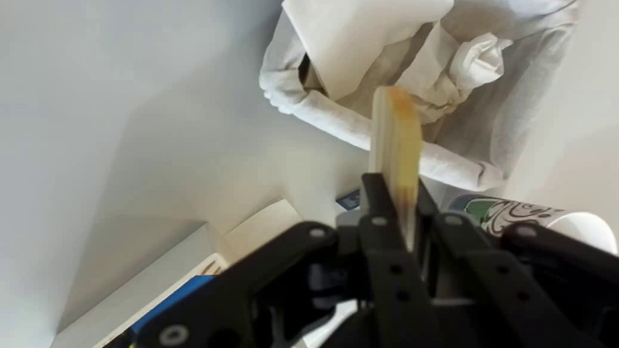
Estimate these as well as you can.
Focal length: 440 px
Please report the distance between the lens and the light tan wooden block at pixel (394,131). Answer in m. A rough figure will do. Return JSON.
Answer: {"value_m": 0.15}
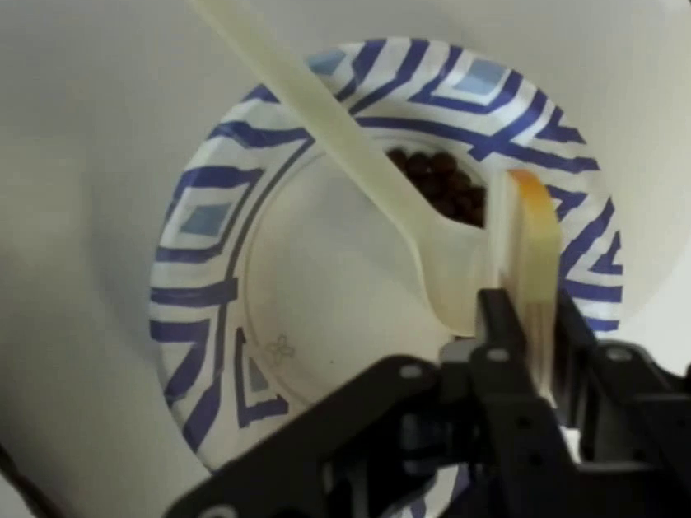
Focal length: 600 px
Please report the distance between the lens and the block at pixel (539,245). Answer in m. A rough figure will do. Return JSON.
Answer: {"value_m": 0.14}
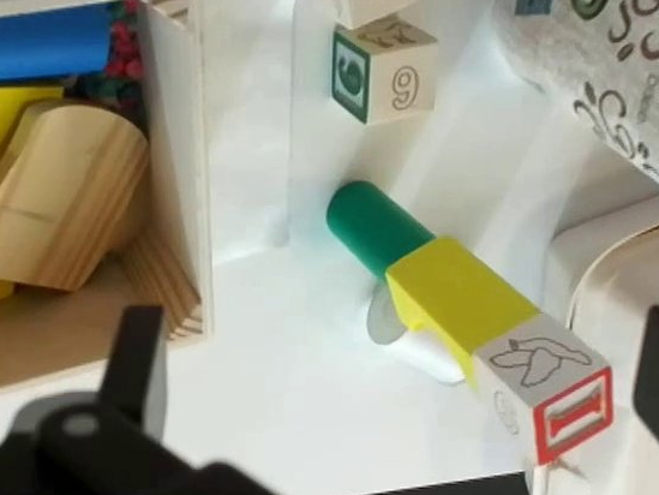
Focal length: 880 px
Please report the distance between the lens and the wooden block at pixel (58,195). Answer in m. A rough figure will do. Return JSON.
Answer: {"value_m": 0.30}
